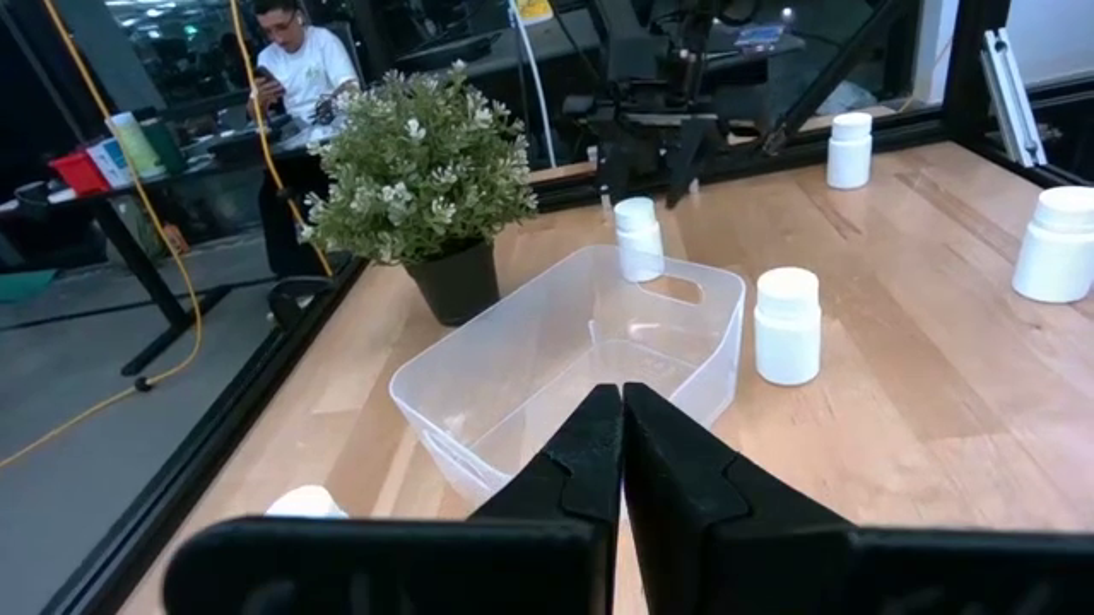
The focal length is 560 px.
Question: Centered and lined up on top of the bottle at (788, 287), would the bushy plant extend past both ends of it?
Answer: yes

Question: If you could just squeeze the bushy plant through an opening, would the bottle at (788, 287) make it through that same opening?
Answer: yes

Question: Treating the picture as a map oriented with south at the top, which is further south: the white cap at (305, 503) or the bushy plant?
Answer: the bushy plant

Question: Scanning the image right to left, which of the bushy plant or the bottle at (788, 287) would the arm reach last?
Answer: the bushy plant

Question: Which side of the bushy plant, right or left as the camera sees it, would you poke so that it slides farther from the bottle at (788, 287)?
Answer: right

